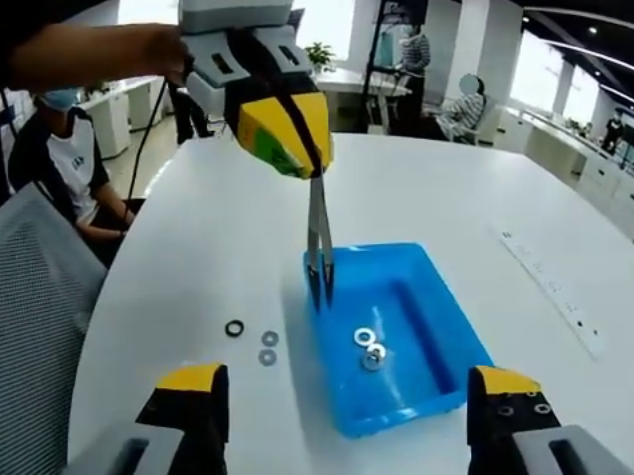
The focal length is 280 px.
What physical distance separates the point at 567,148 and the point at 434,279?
11.030 feet

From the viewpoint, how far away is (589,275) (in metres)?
0.32

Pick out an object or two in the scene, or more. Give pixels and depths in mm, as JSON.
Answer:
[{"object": "container", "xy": [425, 306], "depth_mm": 258}, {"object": "tweezers", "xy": [319, 231], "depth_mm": 154}]

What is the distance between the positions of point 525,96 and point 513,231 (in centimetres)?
506.9

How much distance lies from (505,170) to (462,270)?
0.55 meters

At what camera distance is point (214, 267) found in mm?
312

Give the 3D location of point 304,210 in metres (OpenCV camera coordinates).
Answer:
(-0.018, -0.041, 0.417)

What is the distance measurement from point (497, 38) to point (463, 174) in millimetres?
4038

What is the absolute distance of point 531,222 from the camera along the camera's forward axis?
443 mm

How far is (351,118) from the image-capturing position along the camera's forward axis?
2.57 metres

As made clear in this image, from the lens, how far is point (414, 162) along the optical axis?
61.6 cm

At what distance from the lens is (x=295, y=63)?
0.15m

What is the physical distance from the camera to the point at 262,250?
34.1 cm

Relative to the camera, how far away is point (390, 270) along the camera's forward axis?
0.29 m

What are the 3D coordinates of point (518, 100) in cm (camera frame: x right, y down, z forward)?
(337.9, -242.6, 351.6)

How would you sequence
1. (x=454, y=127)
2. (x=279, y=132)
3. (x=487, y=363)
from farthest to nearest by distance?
(x=454, y=127)
(x=487, y=363)
(x=279, y=132)

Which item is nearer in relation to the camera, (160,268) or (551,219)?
(160,268)

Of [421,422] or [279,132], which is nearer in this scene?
[279,132]
